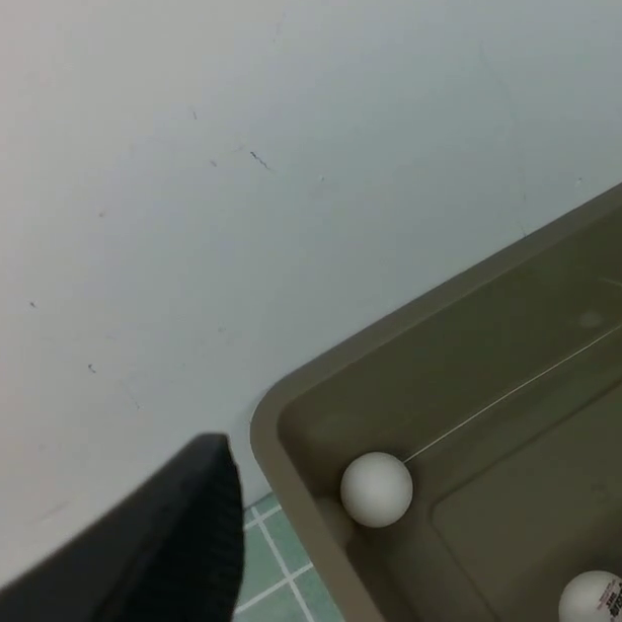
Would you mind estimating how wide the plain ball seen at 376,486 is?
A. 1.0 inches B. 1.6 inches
B.
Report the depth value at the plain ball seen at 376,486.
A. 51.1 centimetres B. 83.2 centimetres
A.
